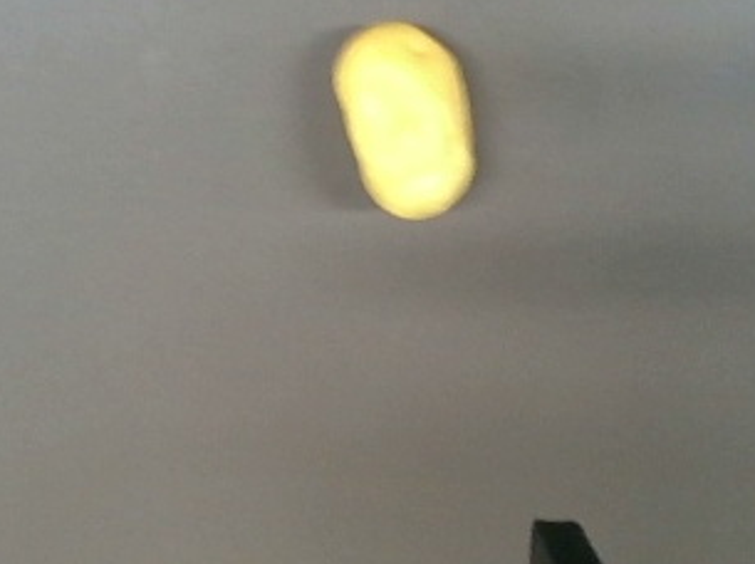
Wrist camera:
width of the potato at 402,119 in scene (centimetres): 5.9
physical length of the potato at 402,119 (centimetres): 9.4
